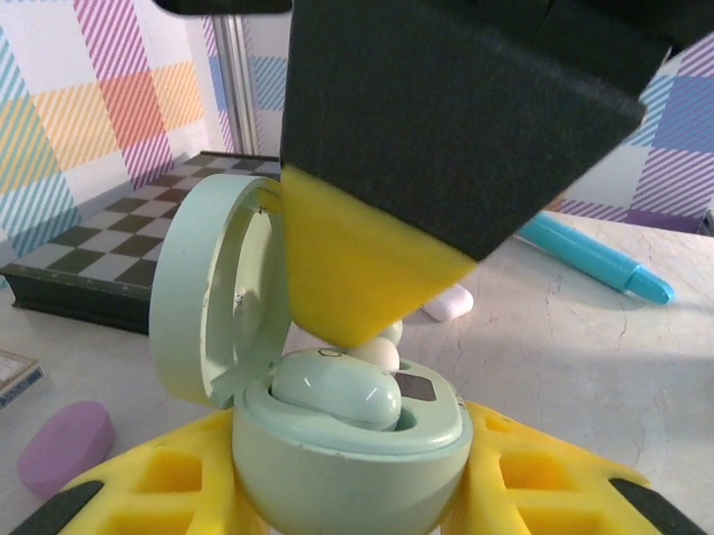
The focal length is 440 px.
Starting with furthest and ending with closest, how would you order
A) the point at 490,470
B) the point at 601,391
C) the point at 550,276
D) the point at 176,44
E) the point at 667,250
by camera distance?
the point at 176,44 > the point at 667,250 > the point at 550,276 > the point at 601,391 > the point at 490,470

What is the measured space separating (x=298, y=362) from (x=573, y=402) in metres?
0.315

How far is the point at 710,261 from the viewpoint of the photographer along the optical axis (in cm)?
47.3

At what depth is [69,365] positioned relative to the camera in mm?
362

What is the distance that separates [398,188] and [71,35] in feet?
2.014

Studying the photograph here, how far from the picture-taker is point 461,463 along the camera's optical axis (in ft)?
0.206

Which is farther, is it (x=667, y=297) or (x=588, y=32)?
(x=667, y=297)

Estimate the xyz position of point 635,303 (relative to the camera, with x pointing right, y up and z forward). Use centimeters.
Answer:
(27.2, -3.3, 41.5)

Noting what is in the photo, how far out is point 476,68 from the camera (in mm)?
63

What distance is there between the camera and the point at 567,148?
6.4 cm

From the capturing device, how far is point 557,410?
12.36 inches

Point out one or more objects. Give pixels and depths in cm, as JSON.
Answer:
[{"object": "mint charging case", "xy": [336, 457], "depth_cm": 5.5}, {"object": "mint earbud", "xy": [336, 390], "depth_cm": 6.3}, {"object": "tabletop", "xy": [558, 369], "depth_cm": 34.7}, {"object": "teal stick", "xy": [591, 256], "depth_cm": 44.4}, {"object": "pale earbud", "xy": [378, 354], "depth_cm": 8.7}]

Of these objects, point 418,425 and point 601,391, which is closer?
point 418,425

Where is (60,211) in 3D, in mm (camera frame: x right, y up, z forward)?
(-358, 71, 536)

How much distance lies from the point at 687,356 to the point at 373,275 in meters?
0.398

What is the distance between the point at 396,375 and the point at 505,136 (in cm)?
4.8

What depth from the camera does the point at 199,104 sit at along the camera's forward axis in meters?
0.716

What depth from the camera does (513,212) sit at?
6.6 centimetres
